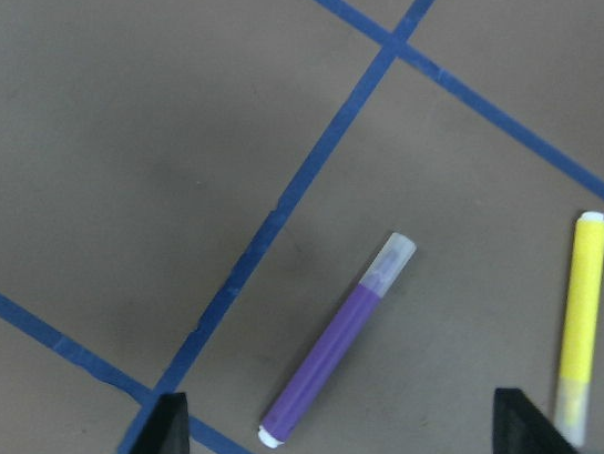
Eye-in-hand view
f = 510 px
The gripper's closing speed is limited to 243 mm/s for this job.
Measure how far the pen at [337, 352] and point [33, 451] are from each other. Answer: My estimate is 0.152 metres.
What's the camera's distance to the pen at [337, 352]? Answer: Depth: 0.259 metres.
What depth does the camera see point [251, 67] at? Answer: Close to 0.266 metres.
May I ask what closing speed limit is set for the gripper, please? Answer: The gripper's closing speed limit is 243 mm/s.
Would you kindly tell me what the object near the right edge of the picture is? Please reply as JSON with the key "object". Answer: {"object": "yellow pen-like stick with a pale end"}
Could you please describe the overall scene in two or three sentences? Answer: The view looks down on a plain grey-brown surface crossed by blue lines. Two slender, pen-like sticks lie on it, one mostly purple with a greyish end and one mostly yellow with a pale end. Dark, blurry shapes, probably the gripper's fingers, show at the bottom edge.
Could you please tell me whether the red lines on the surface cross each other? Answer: The lines do cross, but they are blue rather than red.
